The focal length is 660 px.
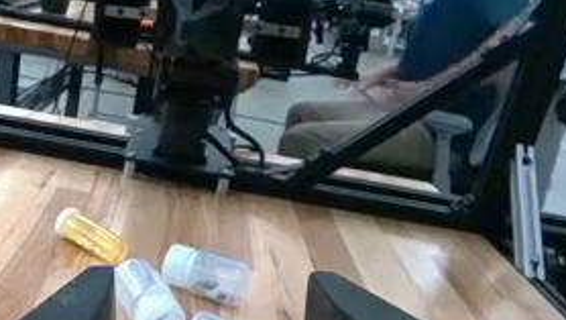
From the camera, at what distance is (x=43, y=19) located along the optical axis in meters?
1.805

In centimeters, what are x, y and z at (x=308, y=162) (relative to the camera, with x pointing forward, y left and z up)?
(78.3, -2.6, -0.3)

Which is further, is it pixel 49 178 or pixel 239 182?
pixel 239 182

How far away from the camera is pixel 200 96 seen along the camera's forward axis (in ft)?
2.421

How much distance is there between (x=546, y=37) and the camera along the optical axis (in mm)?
743

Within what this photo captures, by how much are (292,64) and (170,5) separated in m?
0.120

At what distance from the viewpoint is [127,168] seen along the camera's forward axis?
0.728m

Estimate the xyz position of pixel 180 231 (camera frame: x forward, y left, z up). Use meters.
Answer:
(0.618, 0.098, -0.067)

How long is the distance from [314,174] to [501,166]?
0.668 ft

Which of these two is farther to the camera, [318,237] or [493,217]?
[493,217]

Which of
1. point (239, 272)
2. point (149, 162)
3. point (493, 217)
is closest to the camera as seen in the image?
point (239, 272)

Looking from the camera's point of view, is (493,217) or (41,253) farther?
(493,217)

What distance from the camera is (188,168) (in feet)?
2.424

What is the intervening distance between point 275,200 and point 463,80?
23.6 centimetres

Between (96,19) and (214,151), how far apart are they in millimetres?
245

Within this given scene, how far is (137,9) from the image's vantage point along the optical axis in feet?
1.925

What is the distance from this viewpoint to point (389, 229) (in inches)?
29.83

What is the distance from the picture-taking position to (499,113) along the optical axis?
2.573 ft

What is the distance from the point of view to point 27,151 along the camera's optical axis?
0.729m

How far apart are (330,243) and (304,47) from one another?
7.91 inches

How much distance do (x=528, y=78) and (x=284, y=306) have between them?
396 mm

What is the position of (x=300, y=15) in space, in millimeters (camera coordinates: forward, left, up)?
(589, -12, 125)

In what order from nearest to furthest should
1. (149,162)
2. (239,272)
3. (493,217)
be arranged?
(239,272)
(149,162)
(493,217)
